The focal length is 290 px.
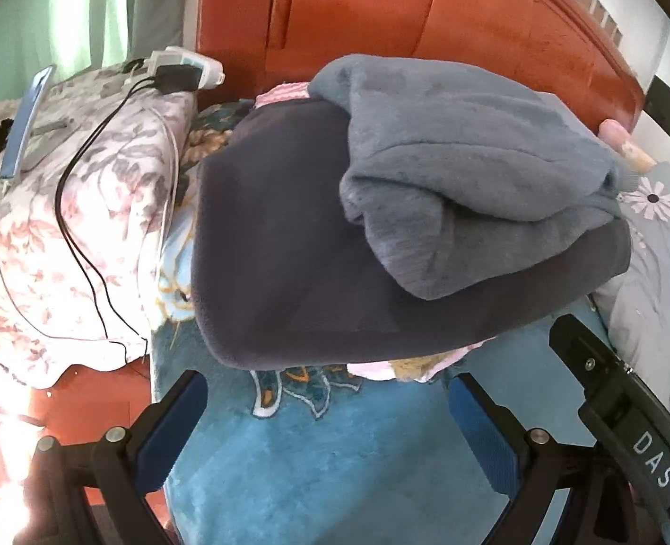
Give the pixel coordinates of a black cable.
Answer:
[84,257]

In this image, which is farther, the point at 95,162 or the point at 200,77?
the point at 200,77

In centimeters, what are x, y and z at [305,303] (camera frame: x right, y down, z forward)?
(-1.2, 1.3, 11.9)

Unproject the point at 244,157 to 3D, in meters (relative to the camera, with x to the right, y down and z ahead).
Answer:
(-0.051, -0.066, 0.150)

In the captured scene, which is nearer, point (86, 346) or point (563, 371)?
point (563, 371)

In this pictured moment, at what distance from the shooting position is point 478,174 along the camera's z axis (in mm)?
98

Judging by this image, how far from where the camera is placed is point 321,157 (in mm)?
150

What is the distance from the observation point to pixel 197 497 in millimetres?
143

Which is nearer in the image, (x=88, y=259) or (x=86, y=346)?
(x=88, y=259)

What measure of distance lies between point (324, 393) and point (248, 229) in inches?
5.67

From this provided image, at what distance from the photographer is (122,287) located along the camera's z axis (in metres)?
0.29

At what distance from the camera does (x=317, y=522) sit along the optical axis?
0.15 meters

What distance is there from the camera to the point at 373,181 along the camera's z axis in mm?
91

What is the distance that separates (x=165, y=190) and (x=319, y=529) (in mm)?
328

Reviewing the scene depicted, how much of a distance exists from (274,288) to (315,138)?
95 millimetres

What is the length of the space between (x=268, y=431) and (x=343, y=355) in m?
0.11

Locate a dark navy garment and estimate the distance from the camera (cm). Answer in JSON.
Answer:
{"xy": [282, 247], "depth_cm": 12.5}

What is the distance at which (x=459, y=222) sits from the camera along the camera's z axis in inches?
4.27

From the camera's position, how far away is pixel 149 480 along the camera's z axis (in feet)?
0.17
